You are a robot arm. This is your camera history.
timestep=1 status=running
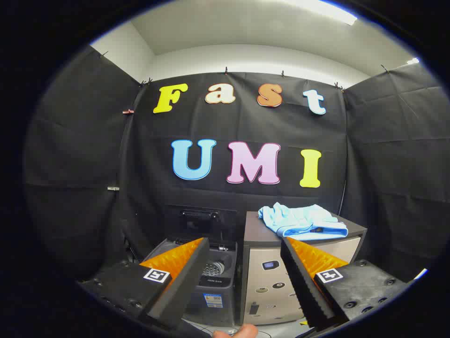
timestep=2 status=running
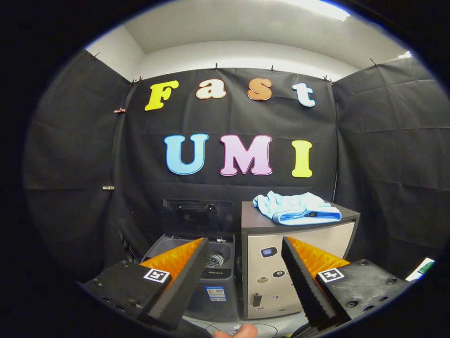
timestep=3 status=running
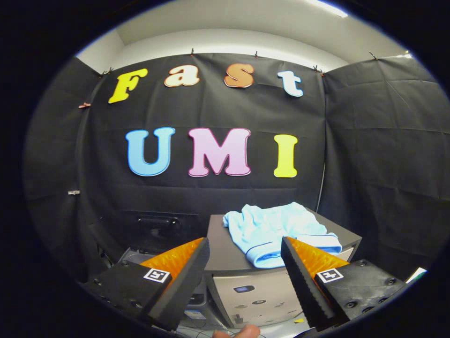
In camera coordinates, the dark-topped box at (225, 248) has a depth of two hundred ninety-nine millimetres.
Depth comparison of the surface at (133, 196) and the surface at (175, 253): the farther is the surface at (133, 196).
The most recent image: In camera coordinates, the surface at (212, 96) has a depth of eight hundred fifty-one millimetres.
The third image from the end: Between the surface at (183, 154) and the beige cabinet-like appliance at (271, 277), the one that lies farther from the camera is the surface at (183, 154).
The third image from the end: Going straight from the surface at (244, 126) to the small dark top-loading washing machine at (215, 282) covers one thousand twenty-three millimetres.
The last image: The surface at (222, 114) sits eight hundred fifty-nine millimetres from the camera.
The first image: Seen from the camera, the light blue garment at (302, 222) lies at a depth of three hundred eighty-seven millimetres.
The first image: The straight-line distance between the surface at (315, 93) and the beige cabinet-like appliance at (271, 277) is one thousand four hundred fifteen millimetres.
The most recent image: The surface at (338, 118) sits seven hundred eighty millimetres from the camera.
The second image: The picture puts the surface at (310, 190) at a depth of nine hundred seventy-three millimetres.
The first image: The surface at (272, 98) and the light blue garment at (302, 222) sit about one thousand forty-three millimetres from each other.
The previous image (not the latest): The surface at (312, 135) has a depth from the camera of nine hundred eighty-three millimetres.
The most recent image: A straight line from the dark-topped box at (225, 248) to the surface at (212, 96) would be nine hundred ten millimetres long.
